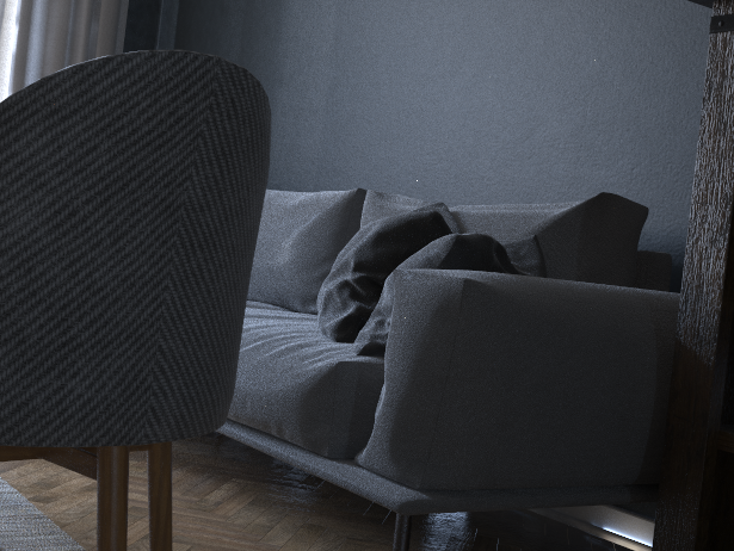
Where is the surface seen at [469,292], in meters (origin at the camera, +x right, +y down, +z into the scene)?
(0.17, 0.03, 1.73)

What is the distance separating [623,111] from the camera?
2638mm

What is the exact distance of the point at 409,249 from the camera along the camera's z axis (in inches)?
86.8

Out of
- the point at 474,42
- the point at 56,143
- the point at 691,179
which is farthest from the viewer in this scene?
the point at 474,42

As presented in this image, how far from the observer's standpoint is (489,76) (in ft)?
10.0

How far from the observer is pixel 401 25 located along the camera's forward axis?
3.42 meters

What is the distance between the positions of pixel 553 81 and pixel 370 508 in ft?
3.98

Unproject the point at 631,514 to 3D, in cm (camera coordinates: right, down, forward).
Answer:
(61, 55, 252)

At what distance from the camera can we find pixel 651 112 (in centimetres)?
257

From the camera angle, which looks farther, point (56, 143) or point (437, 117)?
point (437, 117)

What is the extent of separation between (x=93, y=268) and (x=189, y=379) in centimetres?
20

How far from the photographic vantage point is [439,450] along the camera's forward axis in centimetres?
178

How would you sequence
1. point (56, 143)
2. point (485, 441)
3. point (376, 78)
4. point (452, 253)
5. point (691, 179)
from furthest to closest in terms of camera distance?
point (376, 78), point (691, 179), point (452, 253), point (485, 441), point (56, 143)

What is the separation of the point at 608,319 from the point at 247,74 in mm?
965

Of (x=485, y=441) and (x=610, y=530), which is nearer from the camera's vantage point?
(x=485, y=441)

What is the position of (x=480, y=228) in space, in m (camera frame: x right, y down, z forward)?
(0.26, -0.11, 2.48)

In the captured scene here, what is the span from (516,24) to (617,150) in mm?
554

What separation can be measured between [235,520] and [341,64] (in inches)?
74.3

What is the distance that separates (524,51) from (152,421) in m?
2.00

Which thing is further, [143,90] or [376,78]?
[376,78]

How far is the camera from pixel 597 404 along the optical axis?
1899 millimetres

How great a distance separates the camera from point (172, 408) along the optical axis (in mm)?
1258

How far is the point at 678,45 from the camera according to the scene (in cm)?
252
